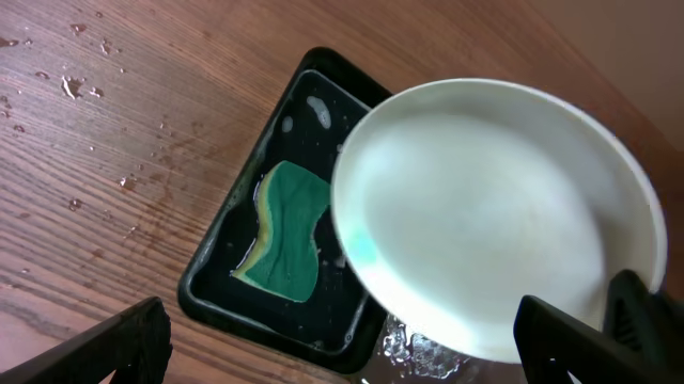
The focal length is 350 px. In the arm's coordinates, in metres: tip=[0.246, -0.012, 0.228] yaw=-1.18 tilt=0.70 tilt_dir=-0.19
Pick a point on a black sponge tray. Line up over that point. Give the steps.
Black sponge tray: at (208, 283)
Where the gripper would land: (228, 257)
Error right in the image ≈ -0.016 m
Error up in the image ≈ -0.023 m
Image right, in the arm's axes = (cos(yaw), sin(yaw)) = (cos(-1.18), sin(-1.18)) = (0.381, -0.925)
Image up, in the arm's axes = (-sin(yaw), cos(yaw)) = (0.925, 0.381)
Move = error right · image right + error up · image up = -0.016 · (0.381, -0.925) + (-0.023) · (0.925, 0.381) = (-0.027, 0.006) m
New position = tip + move = (0.246, -0.012) + (-0.027, 0.006) = (0.219, -0.006) m
Distance to move = √((-0.027)² + 0.006²) = 0.028 m
Lined up before moving (within 0.02 m)? 0.028 ≥ 0.02, so no
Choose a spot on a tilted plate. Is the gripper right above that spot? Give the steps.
Tilted plate: at (492, 213)
Where the gripper would land: (228, 257)
Error right in the image ≈ 0.130 m
Error up in the image ≈ 0.034 m
Image right, in the arm's axes = (cos(yaw), sin(yaw)) = (cos(-1.18), sin(-1.18)) = (0.381, -0.925)
Image up, in the arm's axes = (-sin(yaw), cos(yaw)) = (0.925, 0.381)
Move = error right · image right + error up · image up = 0.130 · (0.381, -0.925) + 0.034 · (0.925, 0.381) = (0.081, -0.107) m
New position = tip + move = (0.246, -0.012) + (0.081, -0.107) = (0.327, -0.119) m
Distance to move = √(0.081² + (-0.107)²) = 0.134 m
Lined up (within 0.02 m)? 0.134 ≥ 0.02, so no
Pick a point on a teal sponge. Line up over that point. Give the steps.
Teal sponge: at (285, 230)
Where the gripper would land: (228, 257)
Error right in the image ≈ 0.047 m
Error up in the image ≈ 0.024 m
Image right, in the arm's axes = (cos(yaw), sin(yaw)) = (cos(-1.18), sin(-1.18)) = (0.381, -0.925)
Image up, in the arm's axes = (-sin(yaw), cos(yaw)) = (0.925, 0.381)
Move = error right · image right + error up · image up = 0.047 · (0.381, -0.925) + 0.024 · (0.925, 0.381) = (0.040, -0.034) m
New position = tip + move = (0.246, -0.012) + (0.040, -0.034) = (0.286, -0.046) m
Distance to move = √(0.040² + (-0.034)²) = 0.052 m
Lined up before moving (within 0.02 m)? 0.052 ≥ 0.02, so no
